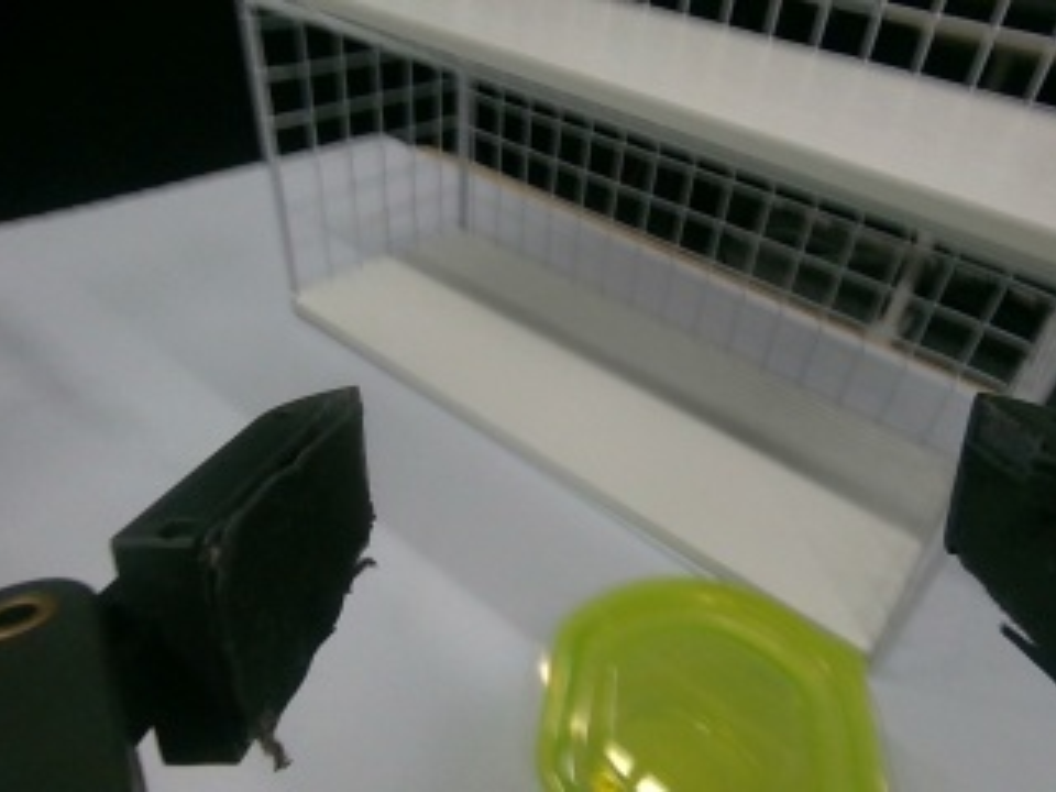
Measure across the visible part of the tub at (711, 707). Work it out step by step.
Real size: about 10.6 cm
Opposite edges: (546, 684), (866, 684)
Apparent size = 866 - 546 = 320 px
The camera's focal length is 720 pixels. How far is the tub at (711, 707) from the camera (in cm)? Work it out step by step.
Depth = focal length * real size / apparent size = 720 * 10.6 / 320 = 23.9 cm
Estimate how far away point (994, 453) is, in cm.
8.0
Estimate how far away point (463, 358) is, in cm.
42.9
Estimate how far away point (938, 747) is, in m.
0.281
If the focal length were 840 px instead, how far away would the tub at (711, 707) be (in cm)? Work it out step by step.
Depth = focal length * real size / apparent size = 840 * 10.6 / 320 = 27.8 cm
